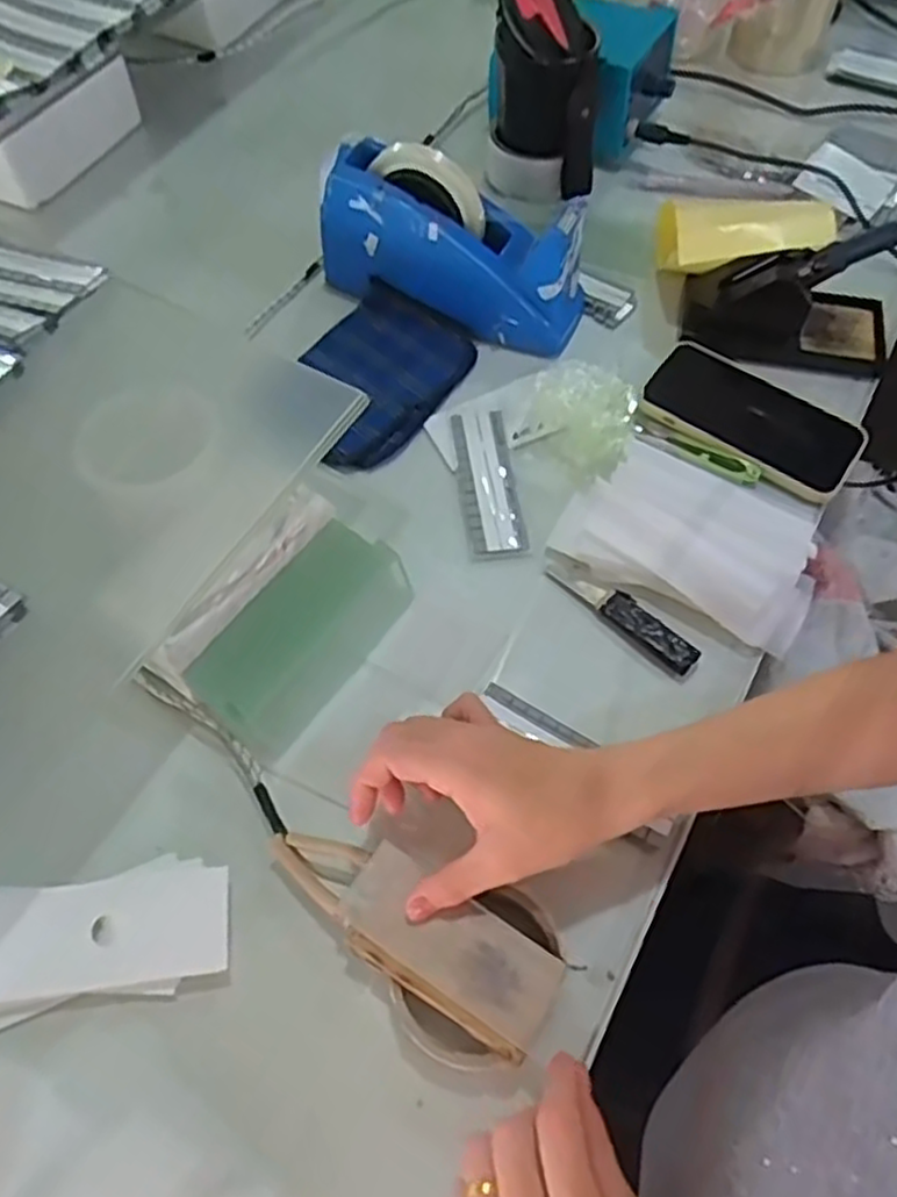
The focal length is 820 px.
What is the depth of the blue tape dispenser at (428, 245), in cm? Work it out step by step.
Edge pixels: (320, 217), (582, 291)
True span across the line of sight: about 21.6 cm
Apparent span = sqrt((582 - 320)^2 + (291 - 217)^2) = 272 px
Depth = focal length * true span / apparent span = 820 * 21.6 / 272 = 65.1 cm
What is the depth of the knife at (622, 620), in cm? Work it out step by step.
Edge pixels: (553, 562), (690, 670)
True span across the line of sight: about 11.6 cm
Apparent span = sqrt((690 - 553)^2 + (670 - 562)^2) = 174 px
Depth = focal length * true span / apparent span = 820 * 11.6 / 174 = 54.7 cm
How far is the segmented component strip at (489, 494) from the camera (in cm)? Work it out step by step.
Edge pixels: (470, 411), (501, 557)
True span across the line of sight: about 10.9 cm
Apparent span = sqrt((501 - 470)^2 + (557 - 411)^2) = 149 px
Depth = focal length * true span / apparent span = 820 * 10.9 / 149 = 60.0 cm
